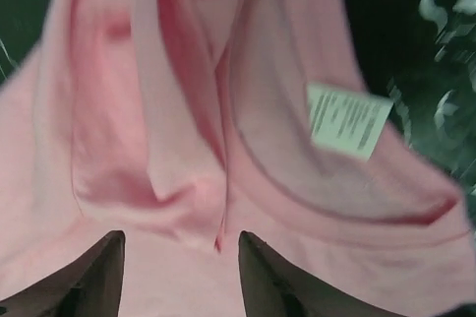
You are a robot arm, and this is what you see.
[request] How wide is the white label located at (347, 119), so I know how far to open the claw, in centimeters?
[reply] 3.6 centimetres
